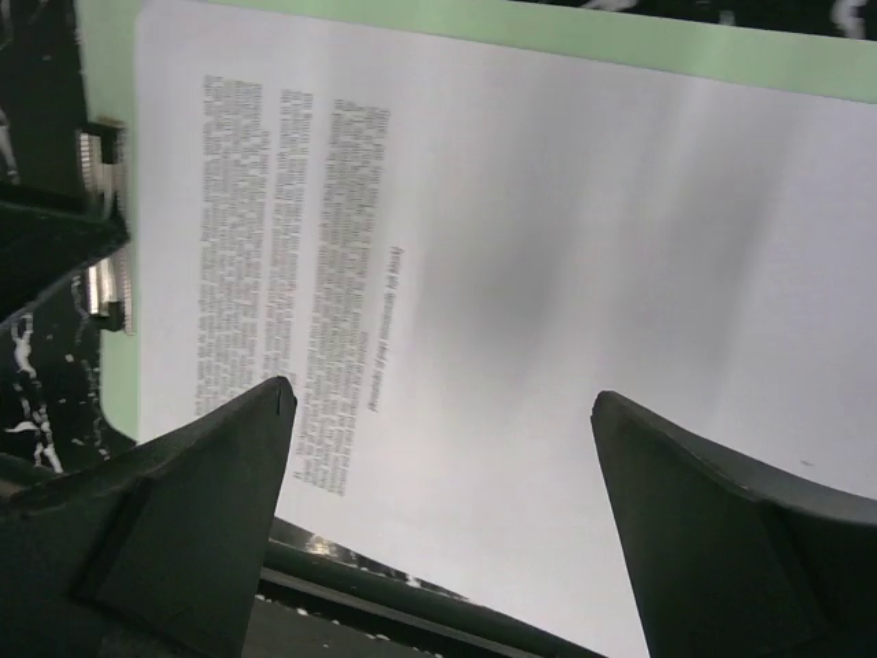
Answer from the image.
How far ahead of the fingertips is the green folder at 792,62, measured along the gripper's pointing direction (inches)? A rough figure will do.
Around 4 in forward.
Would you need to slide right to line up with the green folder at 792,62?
yes
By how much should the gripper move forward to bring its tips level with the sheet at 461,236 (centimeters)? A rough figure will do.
I'd say 10 cm.
